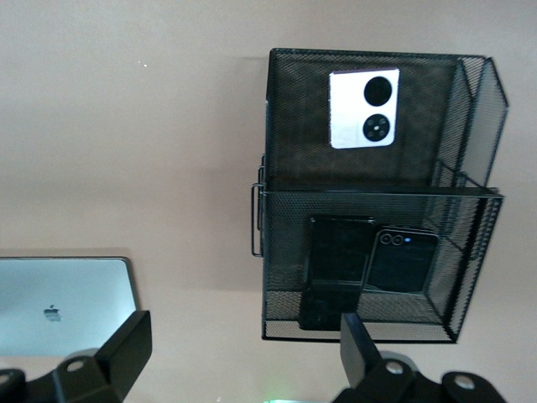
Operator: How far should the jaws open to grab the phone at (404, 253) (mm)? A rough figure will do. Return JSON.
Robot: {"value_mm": 73}
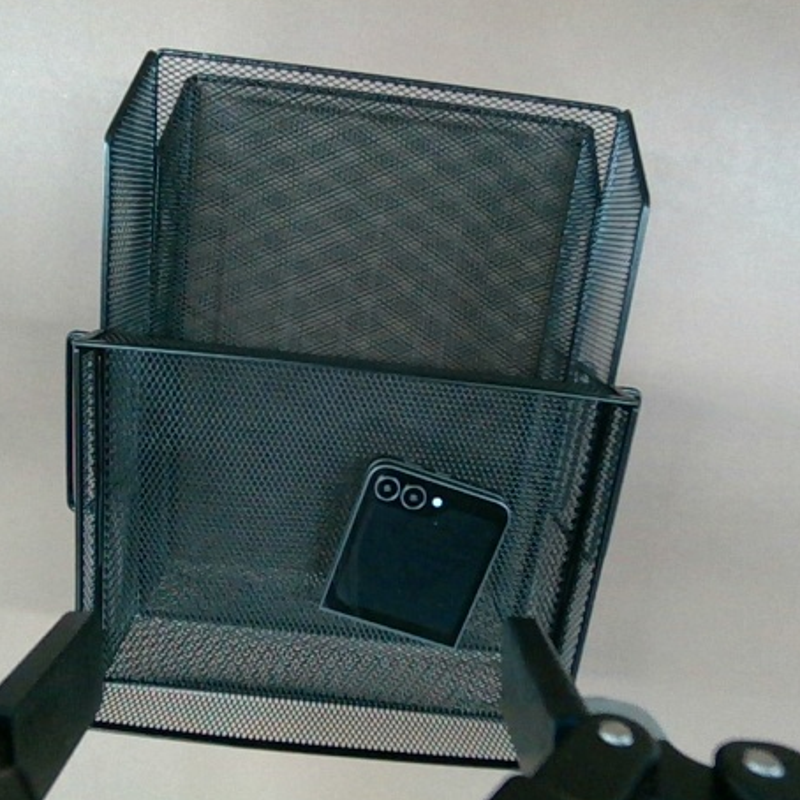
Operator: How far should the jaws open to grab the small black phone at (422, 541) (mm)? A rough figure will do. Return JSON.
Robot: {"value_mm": 71}
